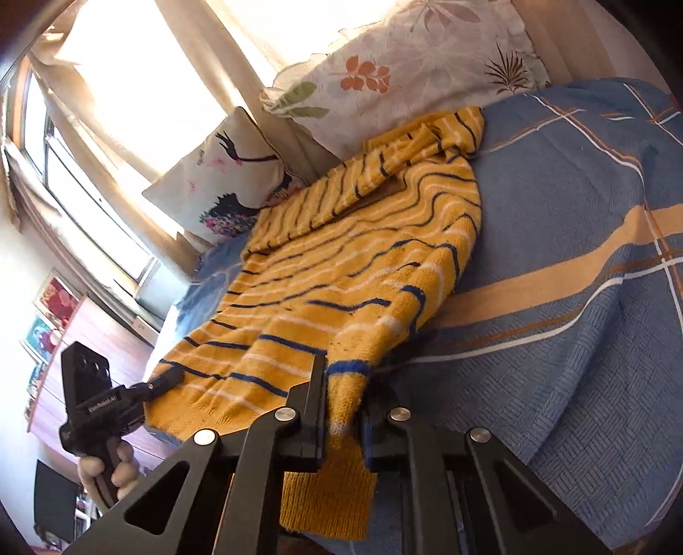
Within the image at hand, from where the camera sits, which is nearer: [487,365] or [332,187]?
[487,365]

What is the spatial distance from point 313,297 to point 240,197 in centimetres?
38.1

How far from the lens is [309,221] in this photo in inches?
13.80

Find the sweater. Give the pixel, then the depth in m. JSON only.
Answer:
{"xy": [350, 265], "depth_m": 0.235}

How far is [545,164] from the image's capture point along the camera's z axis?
162 mm

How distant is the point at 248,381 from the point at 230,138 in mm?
435

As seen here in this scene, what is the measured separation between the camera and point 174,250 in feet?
2.43

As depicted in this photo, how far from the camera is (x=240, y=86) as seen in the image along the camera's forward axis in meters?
0.39

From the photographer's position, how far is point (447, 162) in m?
0.23

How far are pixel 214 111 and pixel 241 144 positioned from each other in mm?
171

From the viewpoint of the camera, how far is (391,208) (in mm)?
259

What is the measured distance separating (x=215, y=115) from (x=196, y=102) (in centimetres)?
7.8

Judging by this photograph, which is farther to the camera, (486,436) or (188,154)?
(188,154)

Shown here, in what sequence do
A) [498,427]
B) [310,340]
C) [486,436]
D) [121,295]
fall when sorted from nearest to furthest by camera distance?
[486,436] < [498,427] < [310,340] < [121,295]

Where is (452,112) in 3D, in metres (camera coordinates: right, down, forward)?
(0.176, -0.276, 0.305)

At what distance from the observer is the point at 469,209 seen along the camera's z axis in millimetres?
179

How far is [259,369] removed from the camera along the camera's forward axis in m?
0.19

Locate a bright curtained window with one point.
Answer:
[127, 127]

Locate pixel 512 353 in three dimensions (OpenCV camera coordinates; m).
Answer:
(0.092, 0.032, 0.113)
